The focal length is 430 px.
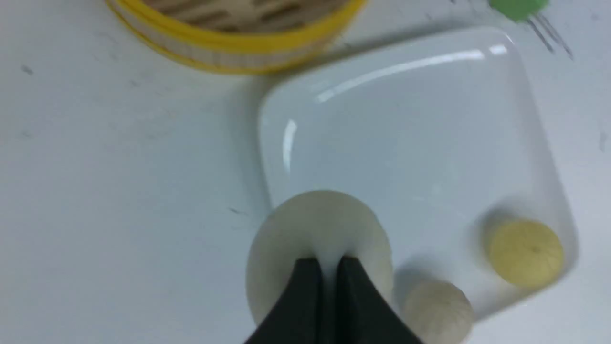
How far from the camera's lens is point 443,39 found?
364 millimetres

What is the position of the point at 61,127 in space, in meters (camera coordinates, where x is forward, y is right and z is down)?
(0.303, -0.173, -0.035)

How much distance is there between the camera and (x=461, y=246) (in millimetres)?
356

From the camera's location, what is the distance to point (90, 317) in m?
0.297

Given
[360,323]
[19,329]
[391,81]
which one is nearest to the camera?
[360,323]

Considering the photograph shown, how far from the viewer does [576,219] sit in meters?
0.382

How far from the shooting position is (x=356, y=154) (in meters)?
0.343

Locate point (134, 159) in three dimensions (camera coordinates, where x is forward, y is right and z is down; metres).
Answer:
(0.311, -0.125, -0.013)

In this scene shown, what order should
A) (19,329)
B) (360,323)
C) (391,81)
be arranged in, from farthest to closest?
(391,81) → (19,329) → (360,323)

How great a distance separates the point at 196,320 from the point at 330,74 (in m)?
0.210

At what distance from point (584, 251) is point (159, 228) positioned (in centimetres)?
35.9

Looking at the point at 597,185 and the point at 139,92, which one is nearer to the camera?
the point at 139,92

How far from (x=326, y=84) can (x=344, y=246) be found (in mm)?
237

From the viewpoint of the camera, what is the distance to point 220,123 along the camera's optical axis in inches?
12.79

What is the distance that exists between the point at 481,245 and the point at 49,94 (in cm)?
34.9

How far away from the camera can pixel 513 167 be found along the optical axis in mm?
370

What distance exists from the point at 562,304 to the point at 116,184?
37.6cm

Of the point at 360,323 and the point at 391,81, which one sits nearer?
the point at 360,323

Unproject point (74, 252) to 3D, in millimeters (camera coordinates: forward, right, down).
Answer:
(298, -162, 52)

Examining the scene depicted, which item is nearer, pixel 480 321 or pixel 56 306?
pixel 56 306

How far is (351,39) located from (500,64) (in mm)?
133

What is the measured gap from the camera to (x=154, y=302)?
1.006 feet

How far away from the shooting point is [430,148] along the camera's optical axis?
35.6 centimetres
